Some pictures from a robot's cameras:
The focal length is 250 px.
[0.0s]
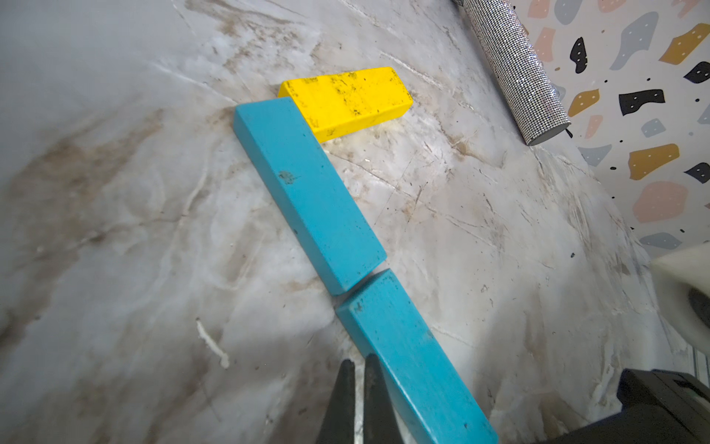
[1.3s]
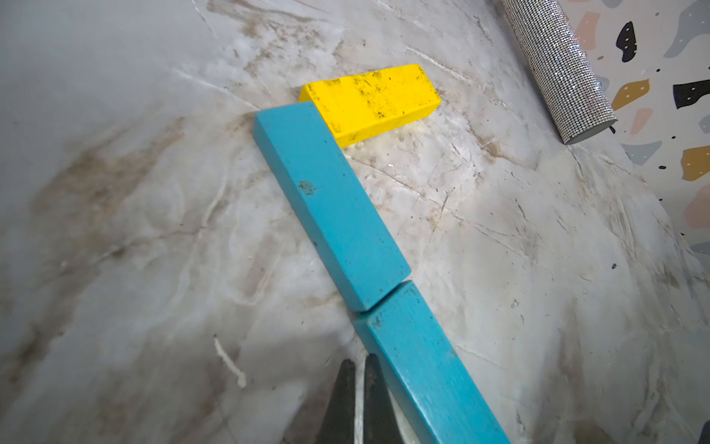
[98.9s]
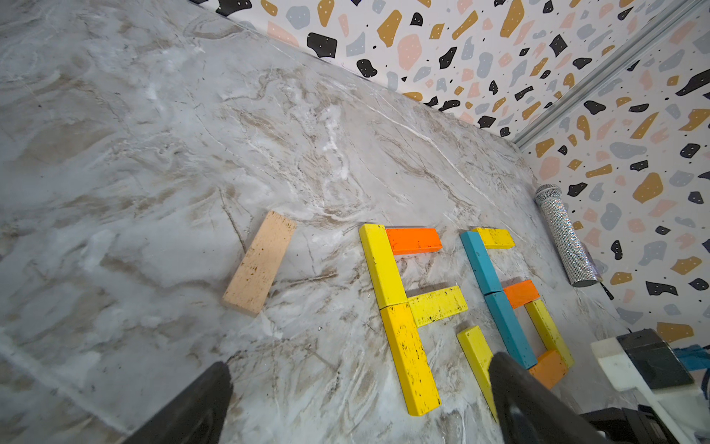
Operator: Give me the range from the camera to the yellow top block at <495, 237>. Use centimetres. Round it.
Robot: approx. 41cm
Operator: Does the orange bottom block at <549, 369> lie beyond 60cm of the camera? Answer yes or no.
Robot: no
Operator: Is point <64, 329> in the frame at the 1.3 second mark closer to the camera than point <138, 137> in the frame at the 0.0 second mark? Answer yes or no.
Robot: yes
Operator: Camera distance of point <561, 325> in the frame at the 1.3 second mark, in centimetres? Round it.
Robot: approx. 17cm
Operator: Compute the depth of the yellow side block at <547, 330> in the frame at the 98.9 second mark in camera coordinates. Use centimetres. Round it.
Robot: approx. 36cm
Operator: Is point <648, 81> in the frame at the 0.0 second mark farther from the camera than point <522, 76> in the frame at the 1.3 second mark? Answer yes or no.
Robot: yes
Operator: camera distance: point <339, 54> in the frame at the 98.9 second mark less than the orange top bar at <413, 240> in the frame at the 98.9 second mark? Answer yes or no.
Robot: no
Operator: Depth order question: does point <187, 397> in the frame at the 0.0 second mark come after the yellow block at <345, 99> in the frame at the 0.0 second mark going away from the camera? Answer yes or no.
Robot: no
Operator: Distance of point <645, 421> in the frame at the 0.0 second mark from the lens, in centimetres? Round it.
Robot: approx. 11cm
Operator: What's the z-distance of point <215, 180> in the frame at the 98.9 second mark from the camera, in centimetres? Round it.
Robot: approx. 24cm
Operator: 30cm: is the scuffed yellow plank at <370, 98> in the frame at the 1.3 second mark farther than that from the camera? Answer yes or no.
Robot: no
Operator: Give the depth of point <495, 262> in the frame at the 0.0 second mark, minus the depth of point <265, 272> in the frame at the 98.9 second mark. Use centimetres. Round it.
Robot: -3cm
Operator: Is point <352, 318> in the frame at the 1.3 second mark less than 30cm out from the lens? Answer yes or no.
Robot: yes
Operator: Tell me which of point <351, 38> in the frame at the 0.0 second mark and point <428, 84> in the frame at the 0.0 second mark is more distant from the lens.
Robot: point <428, 84> in the frame at the 0.0 second mark
